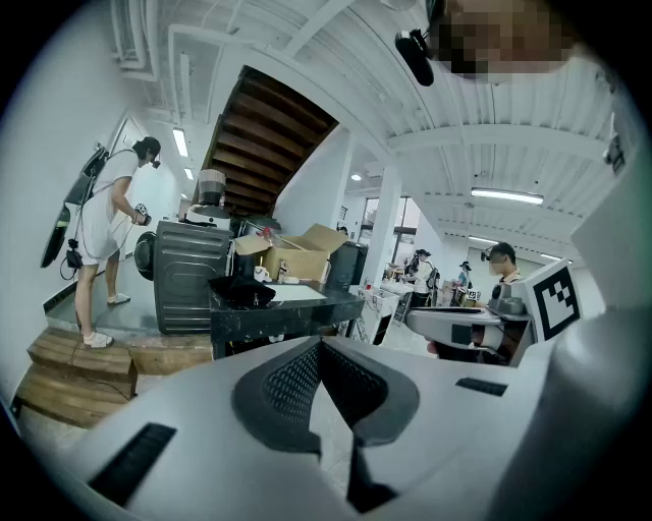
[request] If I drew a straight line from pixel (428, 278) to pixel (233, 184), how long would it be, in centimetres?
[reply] 390
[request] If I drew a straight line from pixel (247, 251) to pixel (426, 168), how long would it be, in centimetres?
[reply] 305
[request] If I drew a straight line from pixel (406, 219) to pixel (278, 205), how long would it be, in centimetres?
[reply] 392
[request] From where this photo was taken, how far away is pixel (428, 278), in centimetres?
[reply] 257
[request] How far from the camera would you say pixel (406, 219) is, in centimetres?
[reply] 451
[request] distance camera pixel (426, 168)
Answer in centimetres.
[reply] 219
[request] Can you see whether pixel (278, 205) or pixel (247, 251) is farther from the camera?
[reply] pixel (278, 205)
